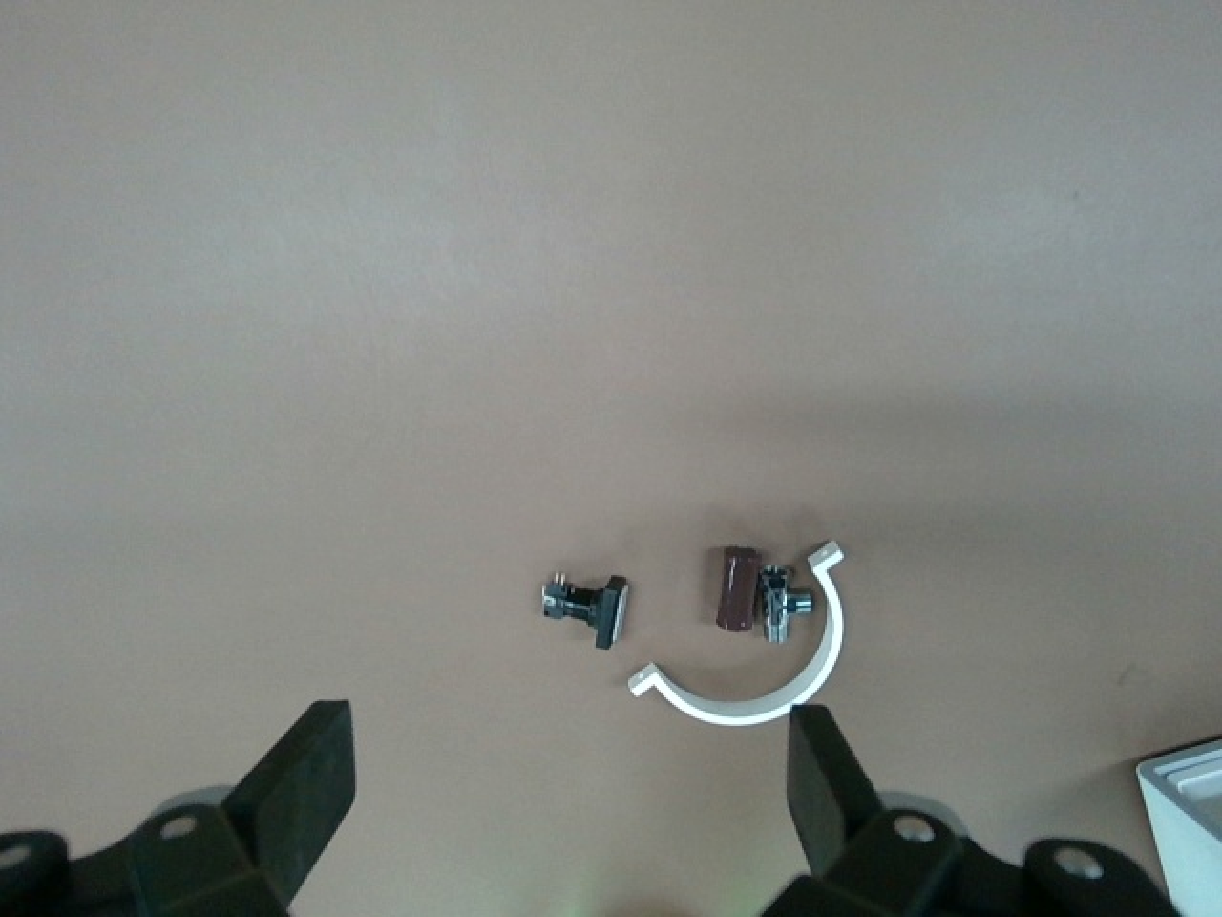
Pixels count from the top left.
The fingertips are 41.2 centimeters off the table.
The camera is 56.0 centimeters above the table.
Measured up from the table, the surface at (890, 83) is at 0.0 centimeters.
